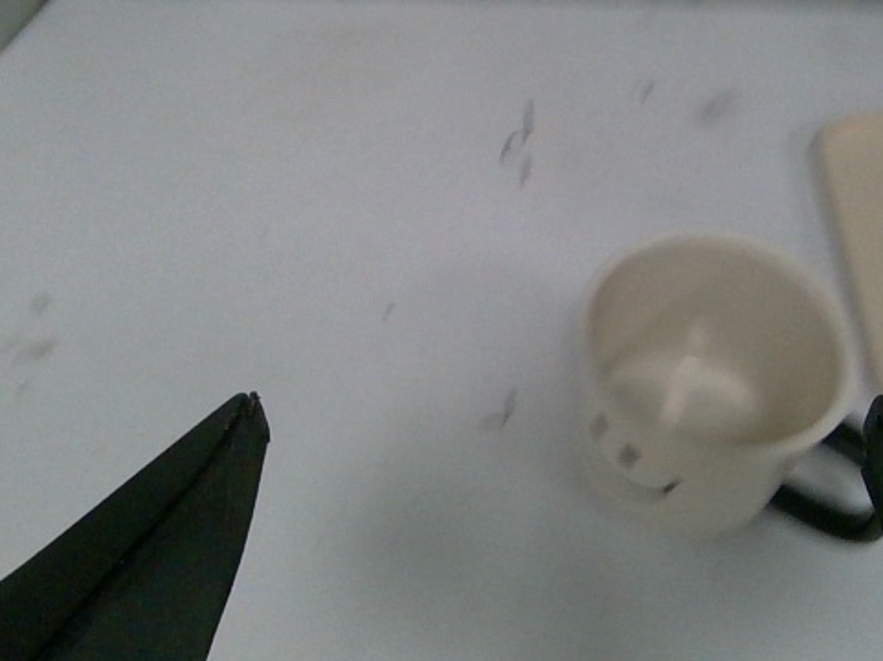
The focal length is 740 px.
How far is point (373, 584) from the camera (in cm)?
28.6
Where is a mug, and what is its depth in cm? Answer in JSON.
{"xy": [716, 380], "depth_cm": 33.8}
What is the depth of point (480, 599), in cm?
28.0
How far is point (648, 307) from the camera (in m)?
0.308
